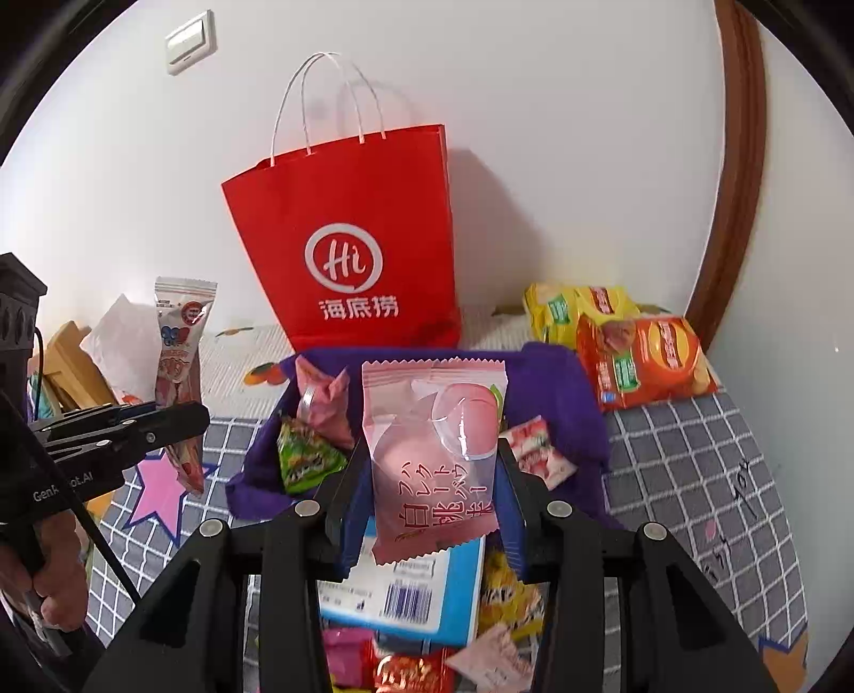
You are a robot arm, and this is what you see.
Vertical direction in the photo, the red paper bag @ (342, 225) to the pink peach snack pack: down.
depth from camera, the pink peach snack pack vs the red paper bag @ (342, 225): closer
